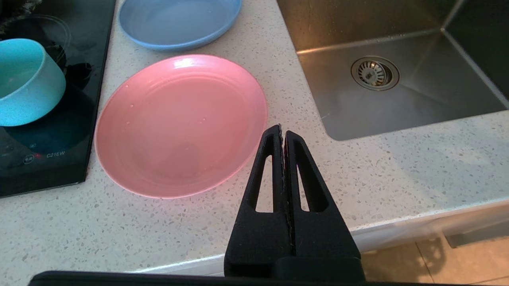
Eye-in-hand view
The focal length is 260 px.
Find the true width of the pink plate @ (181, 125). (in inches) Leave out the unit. 7.5
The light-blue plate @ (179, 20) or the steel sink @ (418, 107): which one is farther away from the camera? steel sink
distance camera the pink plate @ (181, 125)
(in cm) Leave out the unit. 31.3
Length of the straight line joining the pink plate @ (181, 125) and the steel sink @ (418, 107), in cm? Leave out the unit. 51.5
